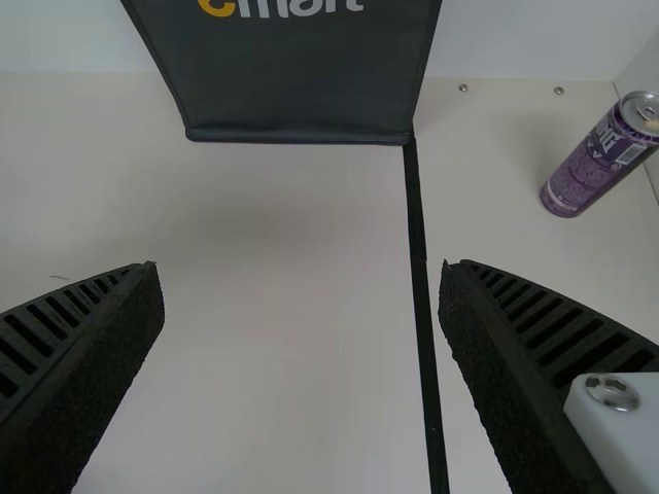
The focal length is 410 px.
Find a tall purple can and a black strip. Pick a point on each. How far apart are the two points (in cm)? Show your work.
Tall purple can: at (623, 139), depth ≈ 37.6 cm
Black strip: at (438, 468), depth ≈ 38.2 cm
Difference in the image plane ≈ 35.7 cm
Depth difference = 38.2 - 37.6 = 0.6 cm
Distance = √(difference in the image plane² + depth difference²) = √(35.7² + 0.6²) = 35.7 cm
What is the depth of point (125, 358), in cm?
9.2
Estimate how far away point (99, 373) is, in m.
0.081
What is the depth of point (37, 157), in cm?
52.8
